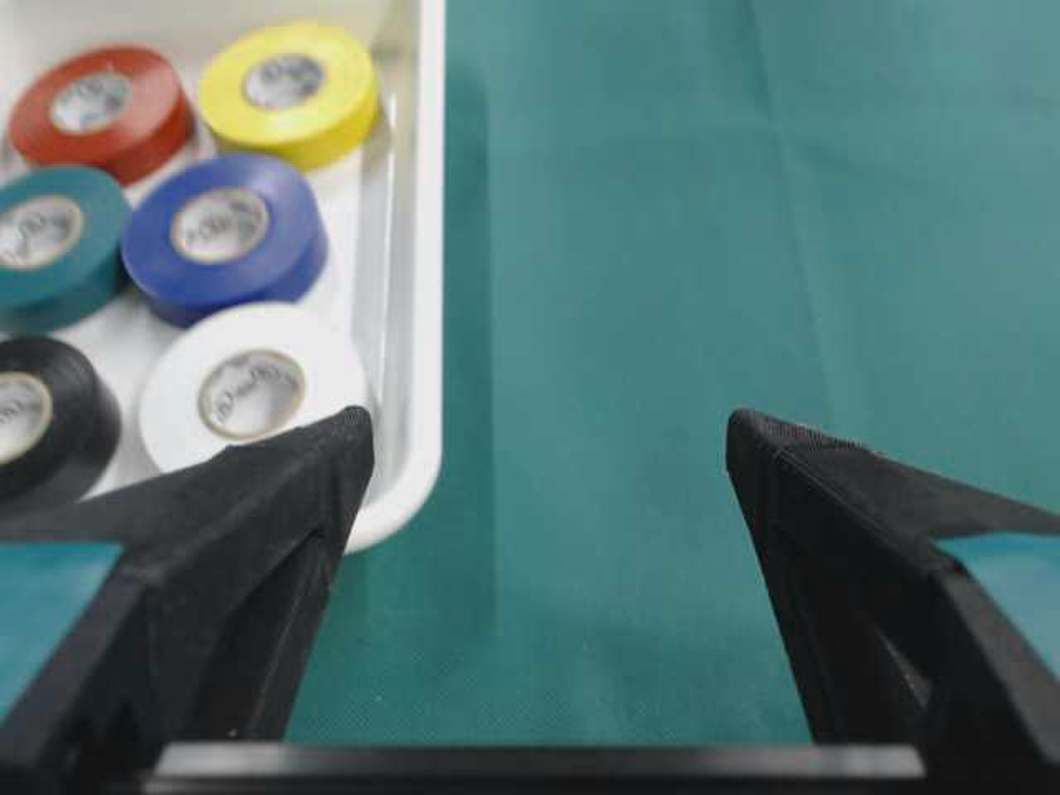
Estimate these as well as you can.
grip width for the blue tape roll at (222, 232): 7 cm
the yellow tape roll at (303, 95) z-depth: 44 cm
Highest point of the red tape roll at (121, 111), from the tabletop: 2 cm
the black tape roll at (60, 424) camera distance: 36 cm
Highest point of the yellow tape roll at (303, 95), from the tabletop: 2 cm
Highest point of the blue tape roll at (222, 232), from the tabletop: 2 cm
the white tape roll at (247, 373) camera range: 37 cm
